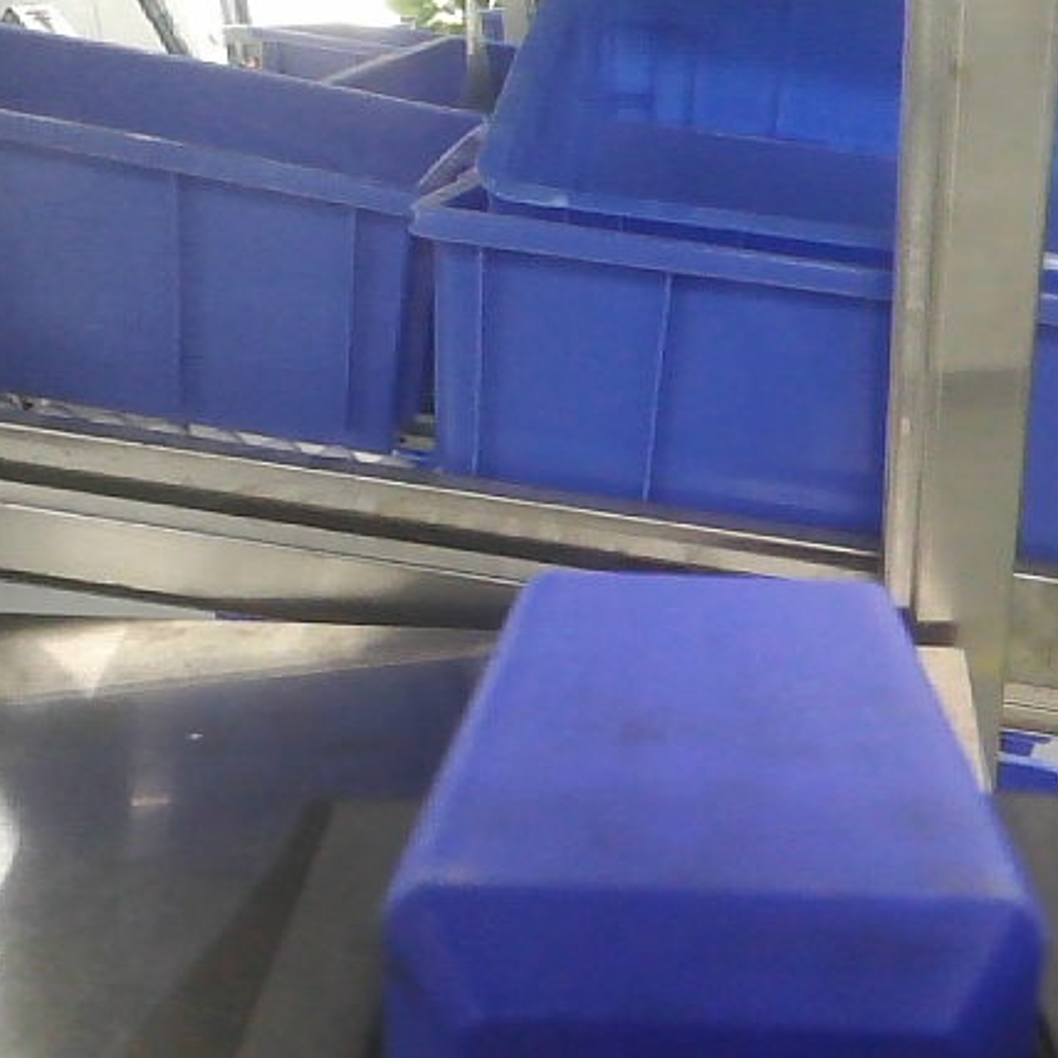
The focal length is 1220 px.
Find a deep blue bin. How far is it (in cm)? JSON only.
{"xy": [715, 928], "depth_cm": 7.5}
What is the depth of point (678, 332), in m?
0.65
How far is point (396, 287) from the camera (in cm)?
71.5
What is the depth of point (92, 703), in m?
0.57
